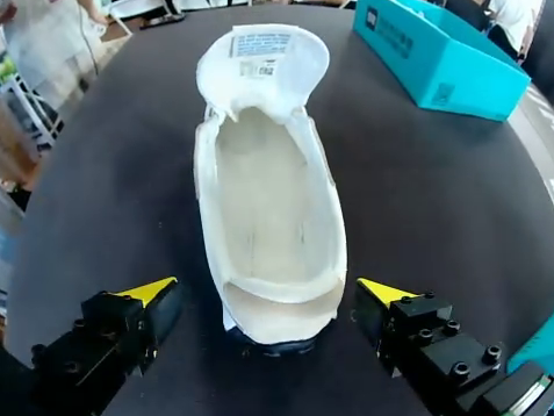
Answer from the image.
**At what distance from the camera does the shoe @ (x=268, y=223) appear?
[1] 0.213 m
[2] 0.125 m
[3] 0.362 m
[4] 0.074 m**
1

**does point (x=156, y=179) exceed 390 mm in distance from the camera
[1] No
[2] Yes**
1

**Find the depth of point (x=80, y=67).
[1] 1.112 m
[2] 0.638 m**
2

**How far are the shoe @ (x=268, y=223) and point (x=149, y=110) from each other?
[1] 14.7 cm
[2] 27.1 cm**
2

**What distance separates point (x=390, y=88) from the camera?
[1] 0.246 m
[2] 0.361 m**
2

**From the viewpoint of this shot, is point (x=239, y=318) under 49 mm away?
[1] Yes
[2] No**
2

